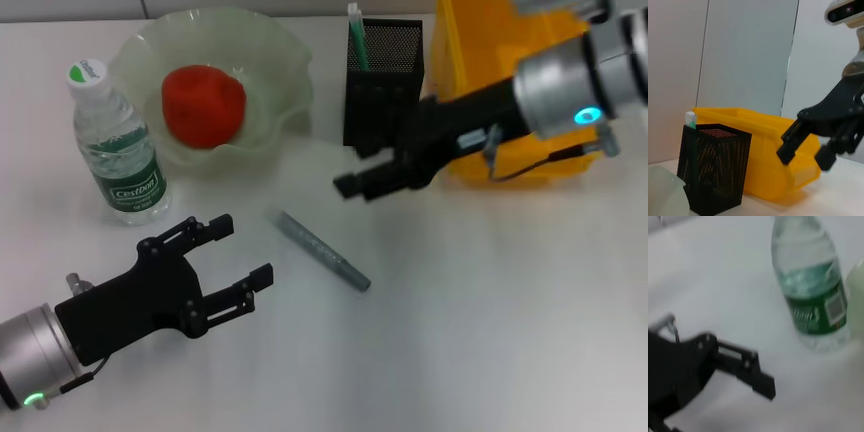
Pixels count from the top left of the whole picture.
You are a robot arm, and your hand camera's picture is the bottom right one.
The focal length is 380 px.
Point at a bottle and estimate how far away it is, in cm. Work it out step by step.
Location: (809, 292)
Endpoints: (776, 276), (837, 256)
Size in the image = sqrt((837 - 776)^2 + (276 - 256)^2) = 64 px
True size ≈ 5.7 cm
Depth = focal length * true size / size in the image = 380 * 5.7 / 64 = 33.8 cm
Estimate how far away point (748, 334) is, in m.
0.440
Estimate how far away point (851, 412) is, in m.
0.329
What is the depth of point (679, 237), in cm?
69.3
